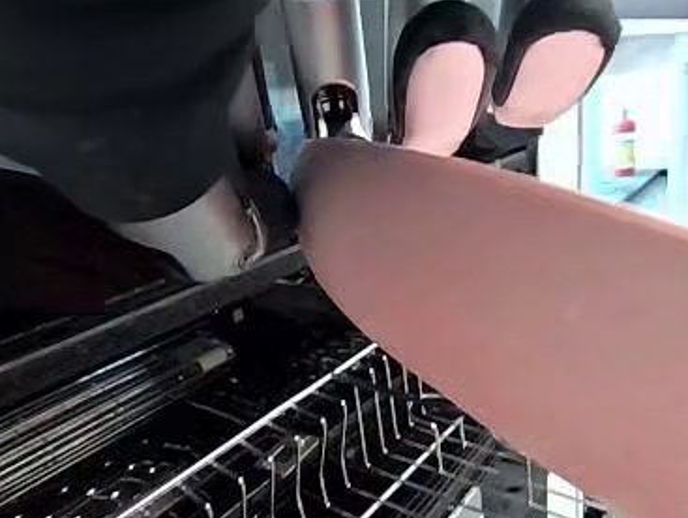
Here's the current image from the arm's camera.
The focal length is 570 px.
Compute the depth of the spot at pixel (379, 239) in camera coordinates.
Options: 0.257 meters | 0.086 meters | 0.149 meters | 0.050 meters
0.086 meters

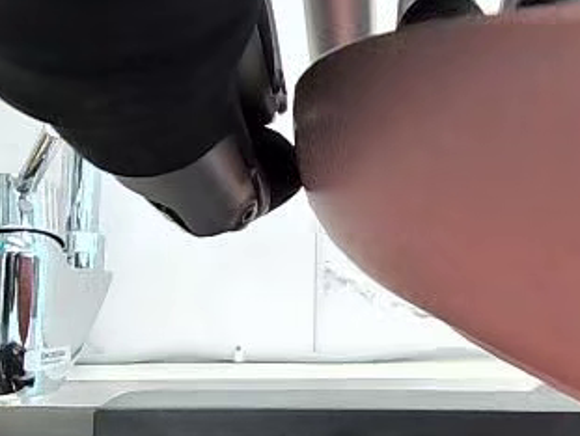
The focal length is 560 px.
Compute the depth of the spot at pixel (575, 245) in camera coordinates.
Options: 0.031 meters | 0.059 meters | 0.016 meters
0.059 meters

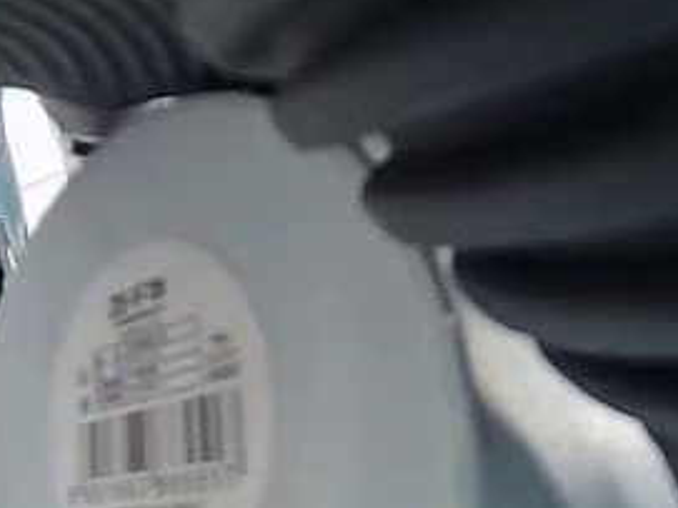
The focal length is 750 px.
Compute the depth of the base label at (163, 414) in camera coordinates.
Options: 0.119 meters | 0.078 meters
0.078 meters

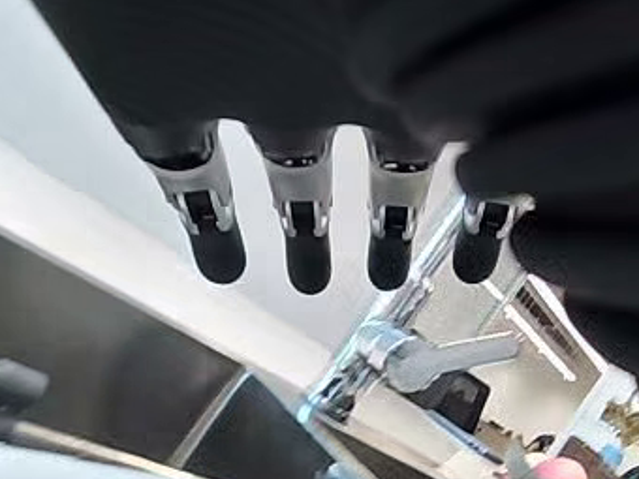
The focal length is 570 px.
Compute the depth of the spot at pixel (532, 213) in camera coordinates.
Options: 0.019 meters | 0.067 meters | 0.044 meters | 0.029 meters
0.067 meters

